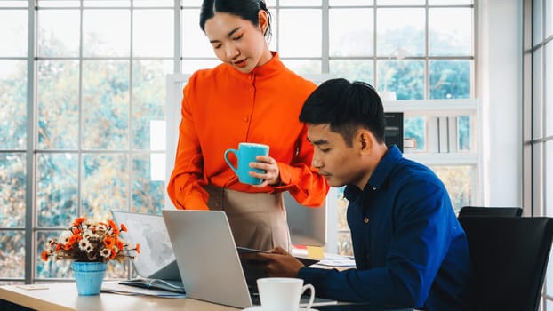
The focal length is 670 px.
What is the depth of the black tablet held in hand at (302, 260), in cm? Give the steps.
Endpoints: (237, 250), (319, 261)
Physical size ≈ 19.1 cm
Size in pixels = √((319 − 237)² + (261 − 250)²) = 83 px
Distance = focal length × physical size ÷ size in pixels = 670 × 19.1 ÷ 83 = 154.2 cm
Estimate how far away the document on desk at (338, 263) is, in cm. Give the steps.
Endpoints: (317, 263), (355, 262)
Physical size ≈ 12.3 cm
Size in pixels = √((355 − 317)² + (263 − 262)²) = 38 px
Distance = focal length × physical size ÷ size in pixels = 670 × 12.3 ÷ 38 = 216.9 cm
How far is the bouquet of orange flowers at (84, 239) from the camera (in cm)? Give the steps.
Endpoints: (42, 250), (139, 252)
Physical size ≈ 23.6 cm
Size in pixels = √((139 − 42)² + (252 − 250)²) = 97 px
Distance = focal length × physical size ÷ size in pixels = 670 × 23.6 ÷ 97 = 163.0 cm
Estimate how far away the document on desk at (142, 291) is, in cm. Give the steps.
Endpoints: (101, 286), (185, 294)
Physical size ≈ 20.3 cm
Size in pixels = √((185 − 101)² + (294 − 286)²) = 84 px
Distance = focal length × physical size ÷ size in pixels = 670 × 20.3 ÷ 84 = 161.9 cm
